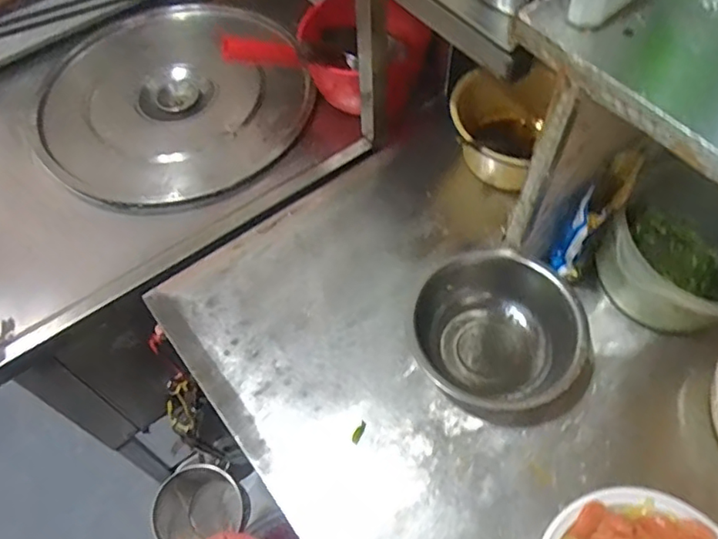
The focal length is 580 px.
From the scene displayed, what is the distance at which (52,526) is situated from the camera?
1441 millimetres

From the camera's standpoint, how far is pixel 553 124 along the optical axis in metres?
0.447

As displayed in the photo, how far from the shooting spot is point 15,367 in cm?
64.5

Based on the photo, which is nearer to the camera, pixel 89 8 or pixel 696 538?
pixel 696 538

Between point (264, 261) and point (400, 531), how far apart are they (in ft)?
1.040

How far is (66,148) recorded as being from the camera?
810 millimetres

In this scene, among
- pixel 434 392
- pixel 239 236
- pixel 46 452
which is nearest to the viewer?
pixel 434 392

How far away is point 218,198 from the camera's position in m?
0.737

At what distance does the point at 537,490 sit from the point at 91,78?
0.844 m

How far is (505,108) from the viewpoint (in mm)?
724

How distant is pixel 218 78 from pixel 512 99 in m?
0.419

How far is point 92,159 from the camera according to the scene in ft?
2.635

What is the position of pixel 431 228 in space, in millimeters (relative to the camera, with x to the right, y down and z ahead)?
(83, -47, 670)

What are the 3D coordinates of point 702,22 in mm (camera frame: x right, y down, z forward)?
(256, -184, 439)

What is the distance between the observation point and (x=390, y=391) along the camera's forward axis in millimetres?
572

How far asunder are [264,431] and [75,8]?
2.881 ft

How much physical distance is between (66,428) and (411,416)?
3.983ft

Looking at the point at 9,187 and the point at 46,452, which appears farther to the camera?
the point at 46,452

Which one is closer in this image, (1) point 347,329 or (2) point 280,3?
(1) point 347,329

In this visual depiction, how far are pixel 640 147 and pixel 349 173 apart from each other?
13.60 inches

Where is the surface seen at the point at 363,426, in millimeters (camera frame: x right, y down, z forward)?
(4, 152, 555)

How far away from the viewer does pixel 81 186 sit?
789 mm

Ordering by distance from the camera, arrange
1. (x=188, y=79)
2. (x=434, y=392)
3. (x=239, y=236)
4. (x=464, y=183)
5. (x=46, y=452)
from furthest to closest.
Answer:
(x=46, y=452) > (x=188, y=79) > (x=464, y=183) > (x=239, y=236) > (x=434, y=392)
